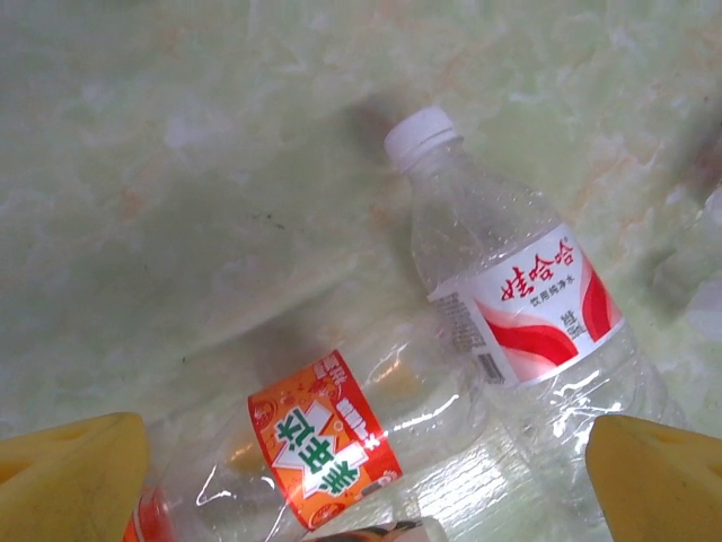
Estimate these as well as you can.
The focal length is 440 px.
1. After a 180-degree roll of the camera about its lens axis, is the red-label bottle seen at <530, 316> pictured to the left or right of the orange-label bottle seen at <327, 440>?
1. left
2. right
1. left
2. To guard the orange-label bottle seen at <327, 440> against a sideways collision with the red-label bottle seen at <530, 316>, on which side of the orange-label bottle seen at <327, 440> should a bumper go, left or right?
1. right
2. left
1. right
